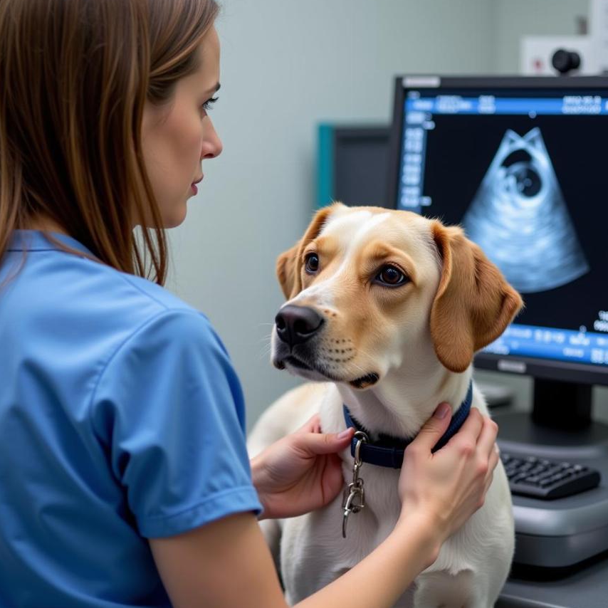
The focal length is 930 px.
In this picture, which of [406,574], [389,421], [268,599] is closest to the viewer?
[268,599]

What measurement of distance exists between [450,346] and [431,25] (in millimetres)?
1582

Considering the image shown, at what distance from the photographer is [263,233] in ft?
6.60

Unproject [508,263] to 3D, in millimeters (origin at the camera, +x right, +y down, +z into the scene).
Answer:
(320, -64, 1453)

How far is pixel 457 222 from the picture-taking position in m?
1.49

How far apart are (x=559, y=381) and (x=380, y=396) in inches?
21.8

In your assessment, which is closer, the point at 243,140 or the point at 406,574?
the point at 406,574

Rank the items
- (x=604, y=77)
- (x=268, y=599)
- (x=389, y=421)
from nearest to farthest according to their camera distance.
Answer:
(x=268, y=599) → (x=389, y=421) → (x=604, y=77)

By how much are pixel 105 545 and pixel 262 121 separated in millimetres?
1354

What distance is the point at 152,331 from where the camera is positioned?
0.69 metres

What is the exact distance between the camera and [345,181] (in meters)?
2.02

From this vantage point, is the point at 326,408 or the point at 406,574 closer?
the point at 406,574

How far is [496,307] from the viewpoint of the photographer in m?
1.01

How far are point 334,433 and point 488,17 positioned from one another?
5.75 ft

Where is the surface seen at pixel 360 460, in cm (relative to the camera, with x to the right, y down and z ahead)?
(6, 17, 101)

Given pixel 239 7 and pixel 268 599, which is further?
pixel 239 7

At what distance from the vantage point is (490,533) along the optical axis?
1.02 meters

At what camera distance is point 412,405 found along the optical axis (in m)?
1.01

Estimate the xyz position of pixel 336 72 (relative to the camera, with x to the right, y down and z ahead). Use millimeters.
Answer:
(74, -529, 2124)

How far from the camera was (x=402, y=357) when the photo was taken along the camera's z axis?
39.4 inches

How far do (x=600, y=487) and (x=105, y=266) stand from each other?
2.53 feet

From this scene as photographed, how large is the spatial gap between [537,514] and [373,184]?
1096 mm

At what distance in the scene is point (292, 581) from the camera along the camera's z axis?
109 cm
